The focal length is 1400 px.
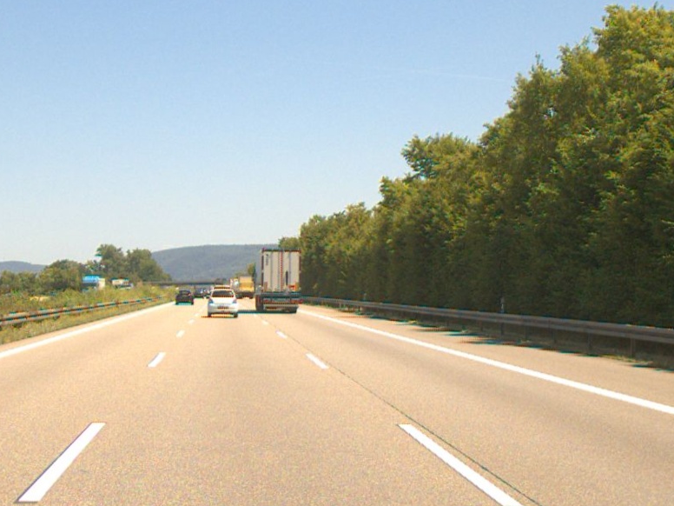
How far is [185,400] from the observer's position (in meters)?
19.4

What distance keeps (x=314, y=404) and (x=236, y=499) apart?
8.57 metres

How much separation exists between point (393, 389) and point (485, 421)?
17.3ft

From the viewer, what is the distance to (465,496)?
10525 millimetres

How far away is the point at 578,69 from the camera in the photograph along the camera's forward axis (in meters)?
49.8

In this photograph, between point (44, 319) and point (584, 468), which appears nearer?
point (584, 468)

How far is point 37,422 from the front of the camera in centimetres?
1573

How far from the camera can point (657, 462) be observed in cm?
1267

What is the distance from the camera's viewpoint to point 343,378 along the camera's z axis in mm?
24514

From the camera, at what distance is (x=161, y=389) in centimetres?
2111

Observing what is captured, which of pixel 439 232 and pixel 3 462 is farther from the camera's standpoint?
pixel 439 232

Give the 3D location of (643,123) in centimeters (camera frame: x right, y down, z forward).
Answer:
(884, -355, 4124)

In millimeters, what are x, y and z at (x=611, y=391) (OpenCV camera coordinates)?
(4217, 2036, 21871)

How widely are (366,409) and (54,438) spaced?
16.6 ft

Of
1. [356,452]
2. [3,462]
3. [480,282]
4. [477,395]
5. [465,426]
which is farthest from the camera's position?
[480,282]

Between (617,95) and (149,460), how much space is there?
3155cm

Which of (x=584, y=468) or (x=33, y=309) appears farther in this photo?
(x=33, y=309)

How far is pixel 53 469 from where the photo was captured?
11.6 m

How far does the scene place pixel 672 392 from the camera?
847 inches

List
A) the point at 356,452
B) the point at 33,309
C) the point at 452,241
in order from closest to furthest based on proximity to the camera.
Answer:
the point at 356,452 < the point at 33,309 < the point at 452,241

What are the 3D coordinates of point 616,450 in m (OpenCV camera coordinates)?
(2.68, 1.81, 13.62)

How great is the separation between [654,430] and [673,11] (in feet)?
99.6

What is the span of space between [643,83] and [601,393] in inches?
842
